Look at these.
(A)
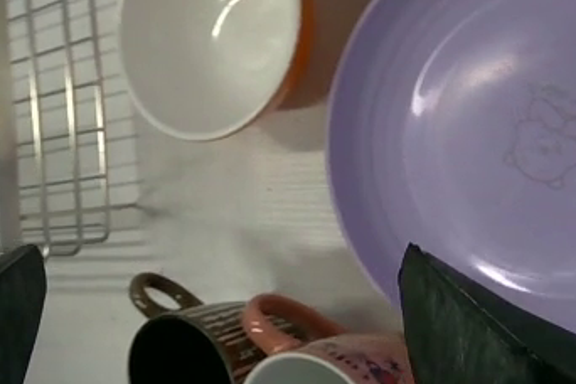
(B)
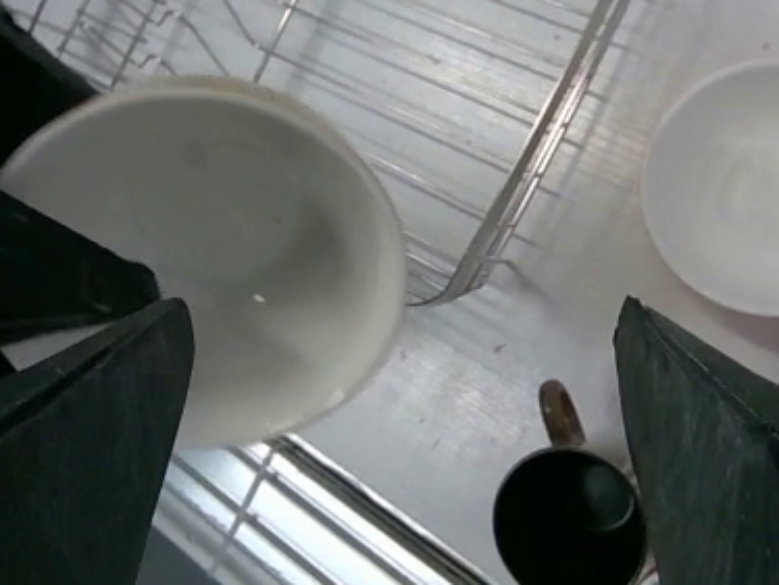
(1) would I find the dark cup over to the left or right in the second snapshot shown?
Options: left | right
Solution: right
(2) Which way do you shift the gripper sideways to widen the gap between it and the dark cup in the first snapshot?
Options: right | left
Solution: right
